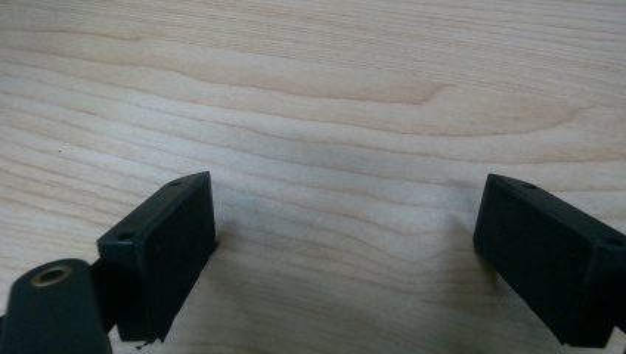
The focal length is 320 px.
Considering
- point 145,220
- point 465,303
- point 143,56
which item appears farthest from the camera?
point 143,56

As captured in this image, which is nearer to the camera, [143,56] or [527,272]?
[527,272]

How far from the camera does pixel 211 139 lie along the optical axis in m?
0.119

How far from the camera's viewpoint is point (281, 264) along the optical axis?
0.320ft

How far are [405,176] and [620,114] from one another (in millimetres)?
90

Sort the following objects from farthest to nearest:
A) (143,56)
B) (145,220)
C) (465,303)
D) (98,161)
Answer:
(143,56)
(98,161)
(465,303)
(145,220)

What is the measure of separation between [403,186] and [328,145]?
0.030 meters

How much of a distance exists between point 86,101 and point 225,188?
0.236 ft

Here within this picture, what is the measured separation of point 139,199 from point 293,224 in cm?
5.3

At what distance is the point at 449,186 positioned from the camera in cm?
10.9

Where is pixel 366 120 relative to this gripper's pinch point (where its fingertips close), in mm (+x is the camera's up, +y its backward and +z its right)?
(28, -10, 12)

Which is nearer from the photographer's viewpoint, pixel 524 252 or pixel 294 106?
pixel 524 252

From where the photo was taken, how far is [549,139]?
0.117m

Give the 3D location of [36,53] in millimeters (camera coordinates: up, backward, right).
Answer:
(54, -140, -121)

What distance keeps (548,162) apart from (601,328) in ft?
0.227

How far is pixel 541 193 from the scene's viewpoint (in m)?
0.075

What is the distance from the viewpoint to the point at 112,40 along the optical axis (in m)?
0.144

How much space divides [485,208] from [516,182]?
10 mm

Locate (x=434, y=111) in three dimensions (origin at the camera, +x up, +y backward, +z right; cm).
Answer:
(2.5, -12.4, 4.7)

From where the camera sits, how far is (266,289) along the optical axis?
94mm

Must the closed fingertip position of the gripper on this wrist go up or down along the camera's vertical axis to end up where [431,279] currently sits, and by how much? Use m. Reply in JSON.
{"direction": "down", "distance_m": 0.024}

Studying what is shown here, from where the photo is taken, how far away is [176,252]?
7.0 centimetres

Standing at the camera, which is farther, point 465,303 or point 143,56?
point 143,56

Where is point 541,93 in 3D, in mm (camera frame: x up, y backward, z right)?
(33, -127, 91)

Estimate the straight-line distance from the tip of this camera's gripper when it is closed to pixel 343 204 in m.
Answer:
0.007

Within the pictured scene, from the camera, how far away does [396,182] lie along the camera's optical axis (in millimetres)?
110

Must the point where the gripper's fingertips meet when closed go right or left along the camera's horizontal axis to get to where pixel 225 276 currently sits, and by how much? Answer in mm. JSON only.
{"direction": "left", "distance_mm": 35}
